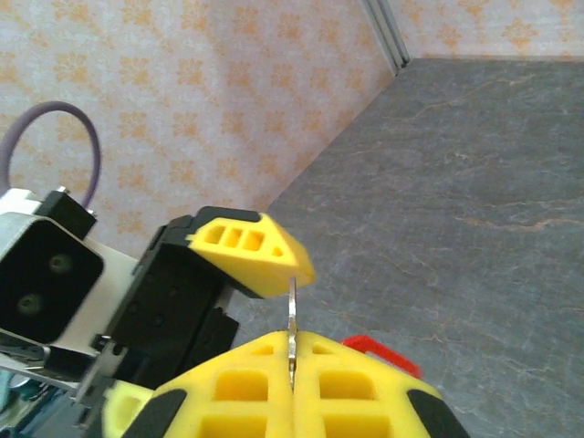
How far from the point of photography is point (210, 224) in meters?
0.183

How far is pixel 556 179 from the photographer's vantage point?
1.432 ft

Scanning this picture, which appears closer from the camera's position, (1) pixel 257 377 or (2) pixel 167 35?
(1) pixel 257 377

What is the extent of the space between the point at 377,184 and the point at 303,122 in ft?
0.909

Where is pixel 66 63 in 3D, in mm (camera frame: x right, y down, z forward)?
(-365, -243, 561)

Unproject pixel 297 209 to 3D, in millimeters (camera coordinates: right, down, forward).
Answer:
(4, -13, 691)

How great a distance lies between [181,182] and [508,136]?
0.582 m

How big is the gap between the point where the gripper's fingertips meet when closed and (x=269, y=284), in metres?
0.088

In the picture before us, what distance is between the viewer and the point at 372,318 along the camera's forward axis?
461mm

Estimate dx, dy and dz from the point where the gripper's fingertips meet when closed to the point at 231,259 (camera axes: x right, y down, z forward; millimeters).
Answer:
(-31, -14, 78)

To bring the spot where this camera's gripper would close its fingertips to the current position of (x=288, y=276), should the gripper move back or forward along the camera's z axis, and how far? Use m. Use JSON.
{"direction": "forward", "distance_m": 0.071}

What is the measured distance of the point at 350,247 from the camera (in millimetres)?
556

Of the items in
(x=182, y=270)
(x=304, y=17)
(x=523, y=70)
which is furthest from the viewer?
(x=304, y=17)

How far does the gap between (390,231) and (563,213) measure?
21.1 cm

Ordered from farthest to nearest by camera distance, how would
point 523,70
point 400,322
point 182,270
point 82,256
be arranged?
point 523,70 > point 400,322 > point 182,270 > point 82,256

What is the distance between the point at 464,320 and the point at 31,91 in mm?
697

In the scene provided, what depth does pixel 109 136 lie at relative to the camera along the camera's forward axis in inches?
24.71

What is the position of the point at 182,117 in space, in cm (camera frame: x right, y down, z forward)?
(-21.6, -18.8, 67.5)

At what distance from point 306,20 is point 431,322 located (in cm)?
61.9

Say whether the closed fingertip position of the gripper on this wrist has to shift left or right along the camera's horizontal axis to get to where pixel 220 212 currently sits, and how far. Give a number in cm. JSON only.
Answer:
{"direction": "left", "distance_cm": 4.0}

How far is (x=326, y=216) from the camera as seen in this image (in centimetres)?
63.3

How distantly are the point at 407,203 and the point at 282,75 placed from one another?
0.389m

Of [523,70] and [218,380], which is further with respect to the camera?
[523,70]

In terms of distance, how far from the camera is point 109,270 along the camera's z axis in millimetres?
170

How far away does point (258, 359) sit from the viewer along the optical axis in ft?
0.247

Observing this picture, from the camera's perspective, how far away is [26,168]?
23.09 inches

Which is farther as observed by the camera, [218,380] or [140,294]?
[140,294]
